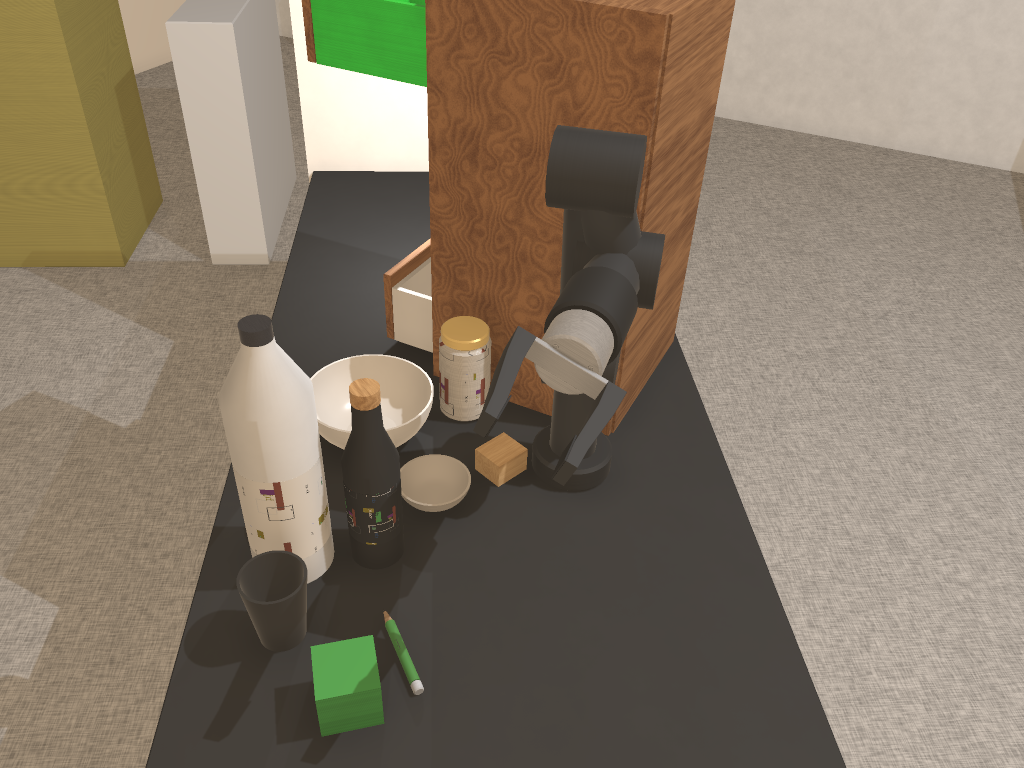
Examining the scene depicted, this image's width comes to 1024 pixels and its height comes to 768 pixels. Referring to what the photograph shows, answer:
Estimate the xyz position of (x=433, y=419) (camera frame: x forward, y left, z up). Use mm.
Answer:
(1161, 106, -48)

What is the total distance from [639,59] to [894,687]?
1327 millimetres

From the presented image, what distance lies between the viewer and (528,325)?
43.70 inches

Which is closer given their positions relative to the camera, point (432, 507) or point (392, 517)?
point (392, 517)

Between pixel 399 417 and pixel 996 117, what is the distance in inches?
136.75

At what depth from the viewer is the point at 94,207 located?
2630 millimetres

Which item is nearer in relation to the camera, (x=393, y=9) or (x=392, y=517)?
(x=392, y=517)

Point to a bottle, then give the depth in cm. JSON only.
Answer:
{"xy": [276, 449], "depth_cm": 81.0}

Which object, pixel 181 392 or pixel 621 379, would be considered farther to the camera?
pixel 181 392

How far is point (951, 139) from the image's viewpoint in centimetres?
371.1

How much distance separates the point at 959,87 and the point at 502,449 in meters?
3.416

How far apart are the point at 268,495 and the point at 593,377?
354 millimetres

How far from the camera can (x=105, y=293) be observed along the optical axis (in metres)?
2.633

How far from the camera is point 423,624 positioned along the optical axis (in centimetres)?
89.5

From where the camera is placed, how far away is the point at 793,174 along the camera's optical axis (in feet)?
11.692

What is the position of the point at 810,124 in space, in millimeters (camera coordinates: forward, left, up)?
(3922, -1363, 1185)

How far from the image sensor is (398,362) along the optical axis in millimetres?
1155

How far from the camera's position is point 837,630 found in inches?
68.12

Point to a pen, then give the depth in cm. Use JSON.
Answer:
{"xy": [403, 654], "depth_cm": 85.3}
